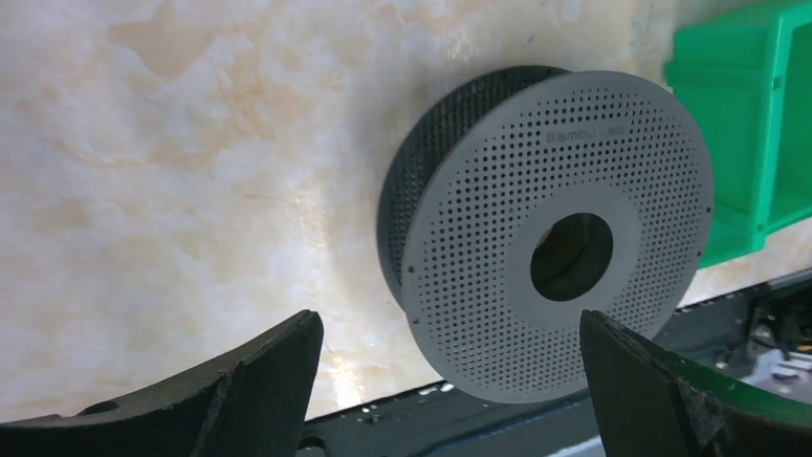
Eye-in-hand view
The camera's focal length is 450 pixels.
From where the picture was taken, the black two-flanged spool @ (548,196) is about 233 mm away.
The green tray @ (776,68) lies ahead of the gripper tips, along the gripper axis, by 144 mm.
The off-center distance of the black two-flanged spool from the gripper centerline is 51 mm right.
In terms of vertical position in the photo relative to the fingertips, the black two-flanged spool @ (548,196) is further up.
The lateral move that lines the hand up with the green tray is 172 mm right.
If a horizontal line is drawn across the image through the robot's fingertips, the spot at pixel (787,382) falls below it.
